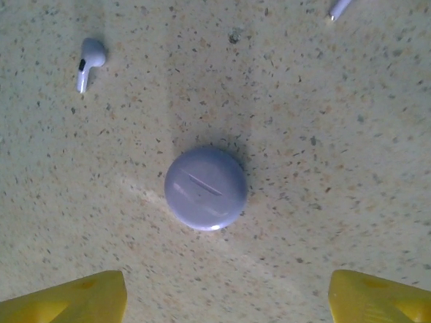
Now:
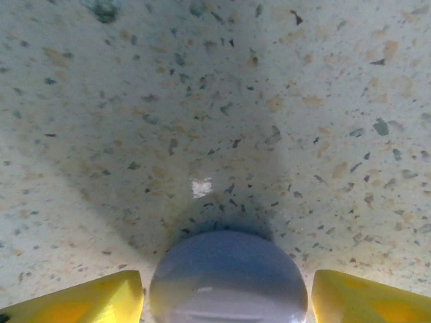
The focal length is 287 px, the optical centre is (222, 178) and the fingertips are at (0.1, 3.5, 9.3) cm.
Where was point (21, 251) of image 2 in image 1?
[115, 117]
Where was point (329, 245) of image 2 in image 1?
[267, 192]
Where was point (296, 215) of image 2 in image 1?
[259, 166]
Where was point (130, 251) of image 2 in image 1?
[170, 145]
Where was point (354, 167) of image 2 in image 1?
[295, 154]
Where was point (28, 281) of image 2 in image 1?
[103, 136]
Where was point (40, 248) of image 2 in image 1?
[126, 120]
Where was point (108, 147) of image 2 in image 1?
[198, 88]
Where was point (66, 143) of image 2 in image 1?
[180, 77]
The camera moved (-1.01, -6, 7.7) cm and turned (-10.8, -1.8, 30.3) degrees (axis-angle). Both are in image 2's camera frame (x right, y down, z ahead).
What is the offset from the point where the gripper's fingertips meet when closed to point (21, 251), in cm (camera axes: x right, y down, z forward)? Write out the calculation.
Same point in image 1: (115, 117)
Lens distortion: small
Corrected for the turn = (115, 117) rotated by (10.8, 1.8, -30.3) degrees = (90, 125)
Disparity in y = 125 - 251 = -126 px
Pixels from centre = 125 - 178 = -53 px
Depth = (focal length * move down - pixels from centre * move ahead) / disparity = (287 * (-6) - (-53) * 7.7) / (-126) = (-1722 - (-408.1)) / (-126) = -1313.9 / (-126) = 10.4 cm
Right of the camera = (x - centre x) * depth / focal length = (21 - 222) * 10.4 / 287 = -7.3 cm
Down from the camera = (y - centre y) * depth / focal length = (251 - 178) * 10.4 / 287 = 2.6 cm
Offset = (right, down, depth) - fingertips = (-7.3, 2.6, 10.4) - (0.1, 3.5, 9.3) = (-7.4, -0.9, 1.1) cm
Would closing now pinch that exact spot? no
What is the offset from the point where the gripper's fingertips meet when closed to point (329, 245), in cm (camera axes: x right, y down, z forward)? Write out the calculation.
Same point in image 1: (267, 192)
Lens distortion: small
Corrected for the turn = (267, 192) rotated by (10.8, 1.8, -30.3) degrees = (263, 112)
Disparity in y = 112 - 245 = -133 px
Pixels from centre = 112 - 178 = -66 px
Depth = (focal length * move down - pixels from centre * move ahead) / disparity = (287 * (-6) - (-66) * 7.7) / (-133) = (-1722 - (-508.2)) / (-133) = -1213.8 / (-133) = 9.1 cm
Right of the camera = (x - centre x) * depth / focal length = (329 - 222) * 9.1 / 287 = 3.4 cm
Down from the camera = (y - centre y) * depth / focal length = (245 - 178) * 9.1 / 287 = 2.1 cm
Offset = (right, down, depth) - fingertips = (3.4, 2.1, 9.1) - (0.1, 3.5, 9.3) = (3.3, -1.4, -0.2) cm
Would closing now pinch that exact spot? maybe
